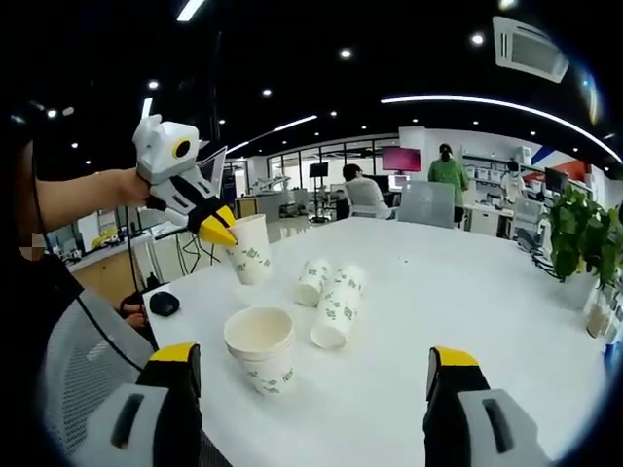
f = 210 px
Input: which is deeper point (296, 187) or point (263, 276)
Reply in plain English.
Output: That would be point (296, 187).
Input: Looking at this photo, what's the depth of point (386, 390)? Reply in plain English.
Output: Its depth is about 19.4 centimetres.
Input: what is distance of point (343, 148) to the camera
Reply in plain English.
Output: Approximately 503.9 centimetres.
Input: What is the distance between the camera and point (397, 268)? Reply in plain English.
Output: I'd say 52.5 centimetres.
